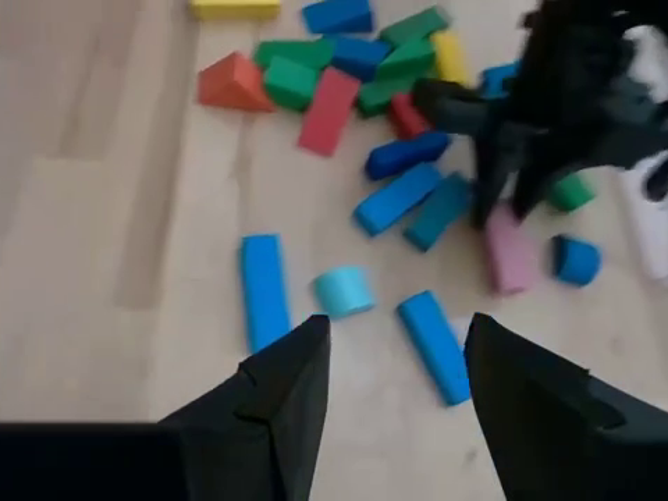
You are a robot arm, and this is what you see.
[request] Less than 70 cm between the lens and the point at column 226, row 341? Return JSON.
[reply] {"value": true}
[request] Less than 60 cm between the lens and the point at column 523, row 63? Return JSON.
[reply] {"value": true}
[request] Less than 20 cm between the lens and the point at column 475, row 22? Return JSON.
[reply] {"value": false}
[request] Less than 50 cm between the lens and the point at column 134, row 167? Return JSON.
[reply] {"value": true}
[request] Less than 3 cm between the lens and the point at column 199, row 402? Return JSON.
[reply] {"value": false}
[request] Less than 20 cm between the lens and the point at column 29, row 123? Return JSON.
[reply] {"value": false}
